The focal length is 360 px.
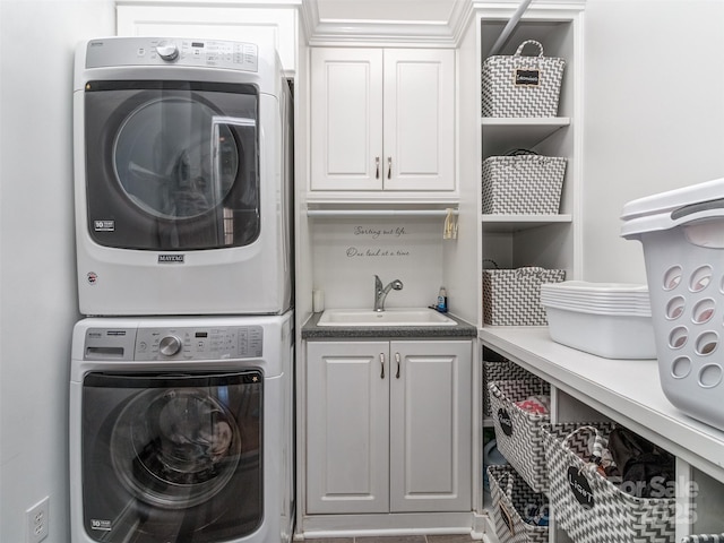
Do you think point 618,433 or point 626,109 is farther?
point 626,109

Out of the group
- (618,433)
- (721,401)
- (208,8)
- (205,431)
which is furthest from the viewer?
(208,8)

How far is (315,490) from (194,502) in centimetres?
57

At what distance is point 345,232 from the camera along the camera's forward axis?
2334 mm

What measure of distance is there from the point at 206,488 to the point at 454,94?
7.12 ft

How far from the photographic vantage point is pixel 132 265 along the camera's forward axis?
134 cm

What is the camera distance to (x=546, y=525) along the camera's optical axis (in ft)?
4.09

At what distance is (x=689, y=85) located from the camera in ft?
3.90

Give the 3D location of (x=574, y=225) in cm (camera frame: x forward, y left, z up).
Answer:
(173, -101, 22)

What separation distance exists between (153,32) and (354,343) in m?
1.65

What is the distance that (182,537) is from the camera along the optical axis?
1285mm

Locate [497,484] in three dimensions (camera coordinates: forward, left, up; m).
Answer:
(1.49, -0.56, -0.88)

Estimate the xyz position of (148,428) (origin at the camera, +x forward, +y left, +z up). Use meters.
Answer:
(1.30, 0.76, -0.56)

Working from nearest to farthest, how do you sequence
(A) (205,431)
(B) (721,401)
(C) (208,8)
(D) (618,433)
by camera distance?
(B) (721,401) < (D) (618,433) < (A) (205,431) < (C) (208,8)

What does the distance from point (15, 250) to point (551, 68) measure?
7.50 feet

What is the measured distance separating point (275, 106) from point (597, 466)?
5.06 ft

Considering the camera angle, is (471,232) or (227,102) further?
(471,232)

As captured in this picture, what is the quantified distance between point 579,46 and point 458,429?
1.89 m

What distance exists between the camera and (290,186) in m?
1.73

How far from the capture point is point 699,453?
2.02ft

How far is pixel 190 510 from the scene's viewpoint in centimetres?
130

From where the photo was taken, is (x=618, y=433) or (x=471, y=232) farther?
(x=471, y=232)

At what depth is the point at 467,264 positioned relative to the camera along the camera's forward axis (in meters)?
1.83
